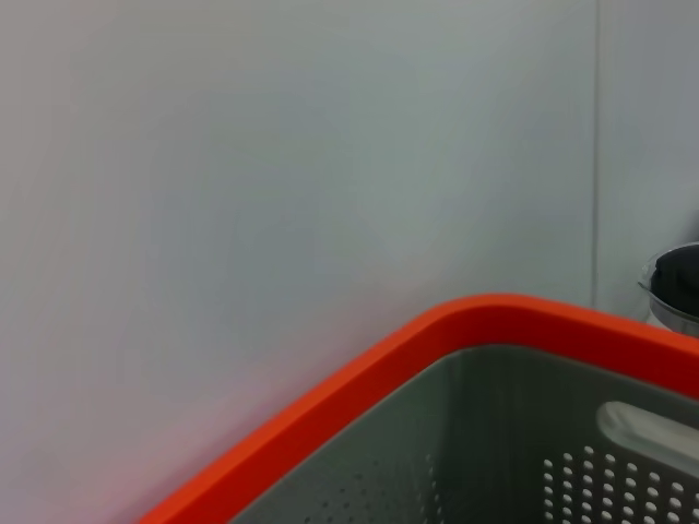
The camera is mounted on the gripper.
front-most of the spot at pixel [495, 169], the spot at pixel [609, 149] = the spot at pixel [495, 169]
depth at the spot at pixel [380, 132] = 0.287 meters
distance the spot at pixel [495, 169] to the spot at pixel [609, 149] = 0.133 meters
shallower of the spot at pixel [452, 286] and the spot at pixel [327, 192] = the spot at pixel [327, 192]
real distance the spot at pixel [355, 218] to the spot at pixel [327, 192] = 0.023 meters
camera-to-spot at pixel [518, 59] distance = 0.347 meters
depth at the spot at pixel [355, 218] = 0.290 meters
